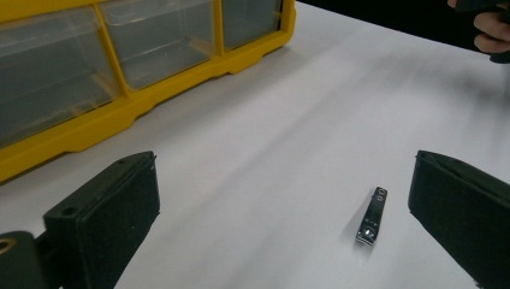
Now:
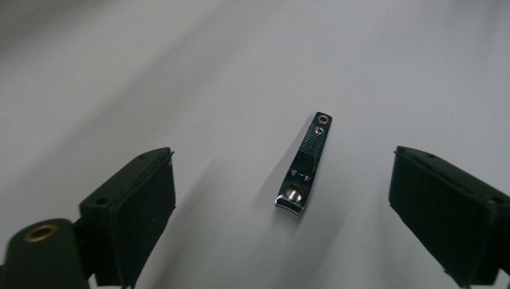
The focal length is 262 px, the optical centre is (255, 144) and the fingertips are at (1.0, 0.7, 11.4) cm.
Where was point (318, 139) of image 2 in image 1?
[379, 202]
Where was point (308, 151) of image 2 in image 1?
[374, 209]
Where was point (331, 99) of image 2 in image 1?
[385, 180]
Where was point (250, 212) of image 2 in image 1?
[338, 242]
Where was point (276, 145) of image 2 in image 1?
[350, 204]
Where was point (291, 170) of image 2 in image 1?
[365, 219]
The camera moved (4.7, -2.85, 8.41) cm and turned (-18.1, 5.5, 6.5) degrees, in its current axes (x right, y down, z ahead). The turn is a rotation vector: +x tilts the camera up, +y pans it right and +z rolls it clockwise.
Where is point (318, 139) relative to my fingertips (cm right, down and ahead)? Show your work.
In image 1: (379, 202)
Lens distortion: small
Without the rotation = (379, 202) rotated by (18.1, -5.5, -6.5) degrees = (349, 105)
Shift in y = 105 - 139 = -34 px
Pixels from centre = 105 - 144 = -39 px
Depth = (focal length · move down - pixels from centre · move ahead) / shift = (262 · (-2.85) - (-39) · 8.41) / (-34) = (-746.7 - (-327.99)) / (-34) = -418.71 / (-34) = 12.3 cm
Right of the camera = (x - centre x) · depth / focal length = (318 - 255) · 12.3 / 262 = 3.0 cm
Down from the camera = (y - centre y) · depth / focal length = (139 - 144) · 12.3 / 262 = -0.2 cm
Offset = (right, down, depth) - fingertips = (3.0, -0.2, 12.3) - (1.0, 0.7, 11.4) = (2.0, -0.9, 0.9) cm
Between the fingers? maybe
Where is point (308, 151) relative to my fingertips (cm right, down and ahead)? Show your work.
In image 1: (374, 209)
Lens distortion: small
Without the rotation = (374, 209) rotated by (18.1, -5.5, -6.5) degrees = (344, 113)
Shift in y = 113 - 151 = -38 px
Pixels from centre = 113 - 144 = -31 px
Depth = (focal length · move down - pixels from centre · move ahead) / shift = (262 · (-2.85) - (-31) · 8.41) / (-38) = (-746.7 - (-260.71)) / (-38) = -485.99 / (-38) = 12.8 cm
Right of the camera = (x - centre x) · depth / focal length = (308 - 255) · 12.8 / 262 = 2.6 cm
Down from the camera = (y - centre y) · depth / focal length = (151 - 144) · 12.8 / 262 = 0.3 cm
Offset = (right, down, depth) - fingertips = (2.6, 0.3, 12.8) - (1.0, 0.7, 11.4) = (1.6, -0.4, 1.4) cm
Between the fingers? no
